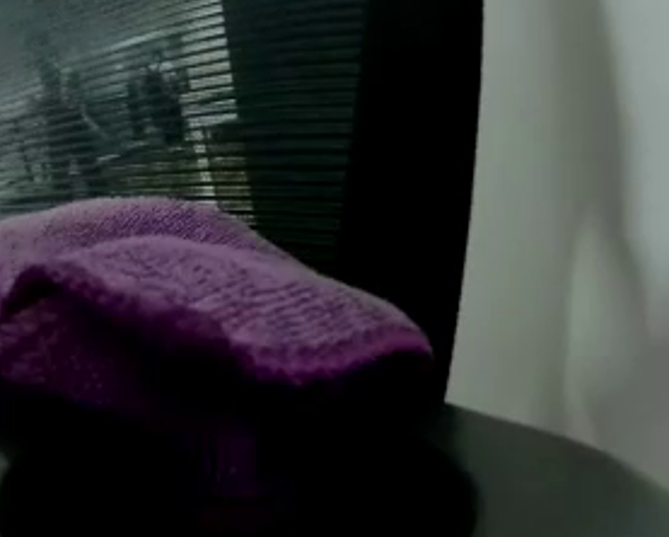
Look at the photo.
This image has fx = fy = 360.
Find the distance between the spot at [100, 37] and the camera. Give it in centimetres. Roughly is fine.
Roughly 16 centimetres
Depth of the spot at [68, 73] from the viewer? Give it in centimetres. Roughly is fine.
Roughly 16 centimetres
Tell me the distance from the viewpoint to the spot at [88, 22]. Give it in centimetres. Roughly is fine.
Roughly 16 centimetres
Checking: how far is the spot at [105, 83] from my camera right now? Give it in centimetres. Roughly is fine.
Roughly 16 centimetres
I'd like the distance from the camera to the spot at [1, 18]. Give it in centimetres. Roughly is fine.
Roughly 15 centimetres
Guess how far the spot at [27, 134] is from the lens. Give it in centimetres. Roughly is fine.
Roughly 17 centimetres
